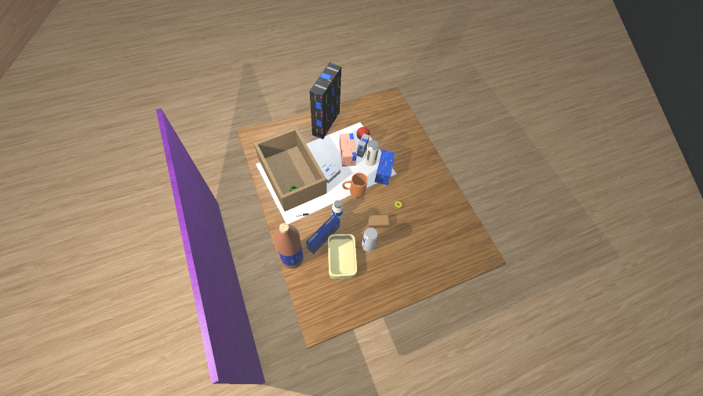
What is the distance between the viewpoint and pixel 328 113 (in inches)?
63.10

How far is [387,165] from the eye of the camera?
1.55m

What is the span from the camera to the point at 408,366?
181.2 cm

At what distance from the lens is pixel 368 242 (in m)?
1.34

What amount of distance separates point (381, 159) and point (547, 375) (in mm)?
1431

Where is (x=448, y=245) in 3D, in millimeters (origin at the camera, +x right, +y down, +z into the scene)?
(405, 198, 1471)

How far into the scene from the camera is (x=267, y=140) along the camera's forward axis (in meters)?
1.52

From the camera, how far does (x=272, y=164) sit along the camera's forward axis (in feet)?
5.26

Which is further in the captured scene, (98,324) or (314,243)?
(98,324)

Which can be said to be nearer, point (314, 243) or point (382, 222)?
point (314, 243)

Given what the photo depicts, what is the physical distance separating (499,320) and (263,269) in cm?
134.9

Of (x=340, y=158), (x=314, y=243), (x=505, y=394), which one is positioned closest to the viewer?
(x=314, y=243)

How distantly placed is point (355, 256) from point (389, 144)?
607mm

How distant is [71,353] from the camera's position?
5.741 ft

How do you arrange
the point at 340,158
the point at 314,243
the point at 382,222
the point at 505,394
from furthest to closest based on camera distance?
the point at 505,394 → the point at 340,158 → the point at 382,222 → the point at 314,243

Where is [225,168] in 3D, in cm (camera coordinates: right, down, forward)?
(-82.2, -19.2, 229.9)

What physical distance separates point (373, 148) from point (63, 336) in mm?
1816

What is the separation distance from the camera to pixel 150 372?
173.0 centimetres

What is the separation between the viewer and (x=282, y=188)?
1548 mm

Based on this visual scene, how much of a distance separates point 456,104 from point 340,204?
5.543 ft

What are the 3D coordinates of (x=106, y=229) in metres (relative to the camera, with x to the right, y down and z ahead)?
(-1.432, 0.186, 2.057)

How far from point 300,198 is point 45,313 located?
1542 mm
